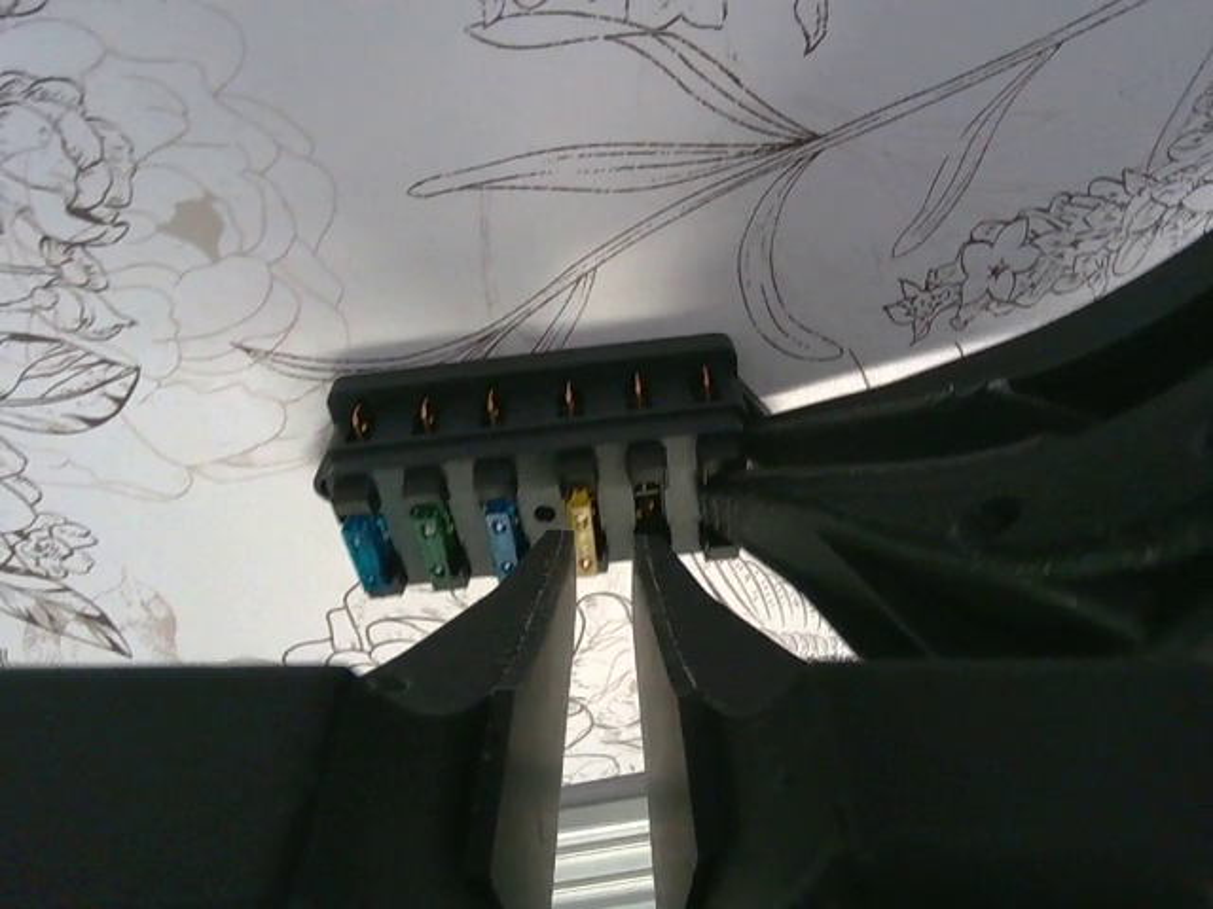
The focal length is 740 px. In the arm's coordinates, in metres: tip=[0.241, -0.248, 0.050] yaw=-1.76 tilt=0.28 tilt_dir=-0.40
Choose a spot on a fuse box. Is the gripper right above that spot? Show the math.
Fuse box: at (531, 408)
Spot straight below the gripper: (575, 510)
Offset right in the picture: about -0.009 m
Offset up in the picture: about 0.015 m
Picture right, in the arm's axes = (cos(yaw), sin(yaw)) = (cos(-1.76), sin(-1.76)) = (-0.188, -0.982)
Picture up, in the arm's axes = (-sin(yaw), cos(yaw)) = (0.982, -0.188)
Move = offset right * picture right + offset up * picture up = -0.009 * (-0.188, -0.982) + 0.015 * (0.982, -0.188) = (0.016, 0.006) m
New position = tip + move = (0.241, -0.248) + (0.016, 0.006) = (0.257, -0.242) m
Distance to move = sqrt(0.016^2 + 0.006^2) = 0.017 m
Lined up (within 0.02 m)? 0.017 < 0.02, so yes
